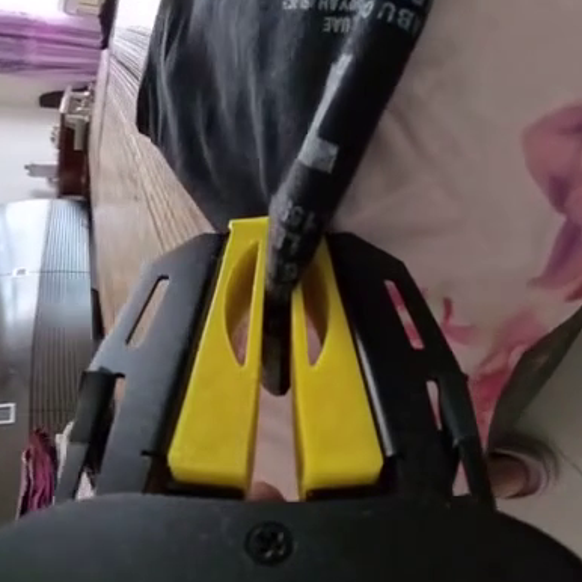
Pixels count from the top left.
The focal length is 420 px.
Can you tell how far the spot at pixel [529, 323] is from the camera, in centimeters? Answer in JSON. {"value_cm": 25.1}
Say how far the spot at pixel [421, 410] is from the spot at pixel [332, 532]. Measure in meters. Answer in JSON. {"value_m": 0.031}
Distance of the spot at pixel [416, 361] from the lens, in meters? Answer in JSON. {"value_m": 0.085}
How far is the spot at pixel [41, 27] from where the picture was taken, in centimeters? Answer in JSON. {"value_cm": 276.3}
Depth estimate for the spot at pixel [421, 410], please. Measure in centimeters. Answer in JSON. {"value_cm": 7.7}
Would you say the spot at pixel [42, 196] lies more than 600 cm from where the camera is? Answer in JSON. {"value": false}
